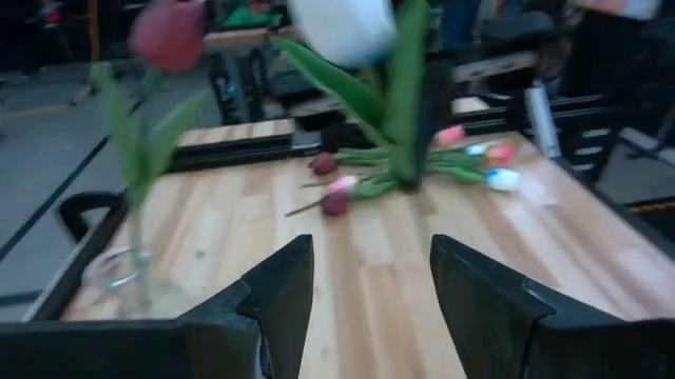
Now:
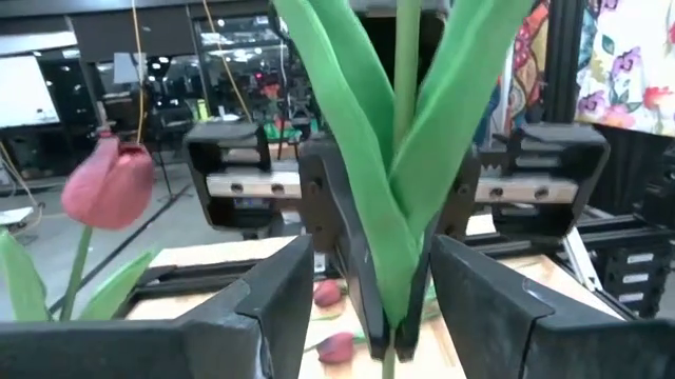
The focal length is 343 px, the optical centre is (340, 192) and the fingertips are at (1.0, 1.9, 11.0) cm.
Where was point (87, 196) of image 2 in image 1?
[158, 37]
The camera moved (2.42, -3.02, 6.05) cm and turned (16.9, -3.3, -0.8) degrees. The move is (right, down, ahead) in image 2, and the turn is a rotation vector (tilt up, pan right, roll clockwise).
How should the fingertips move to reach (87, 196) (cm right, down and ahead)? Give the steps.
In image 1: (158, 37)
Lens distortion: small
With the camera's turn undone = (158, 37) rotated by (-16.9, 3.3, 0.8) degrees = (197, 148)
Disparity in x = 197 - 87 = 110 px
Pixels from centre = 197 - 340 = -143 px
Depth = (focal length * move right - pixels from centre * move ahead) / disparity = (343 * 2.42 - (-143) * 6.05) / 110 = (830.06 - (-865.15)) / 110 = 1695.21 / 110 = 15.4 cm
Right of the camera ≈ -11.5 cm
Down from the camera ≈ 0.2 cm
Offset = (right, down, depth) - fingertips = (-11.5, 0.2, 15.4) - (1.0, 1.9, 11.0) = (-12.5, -1.7, 4.4) cm
Between the fingers? no
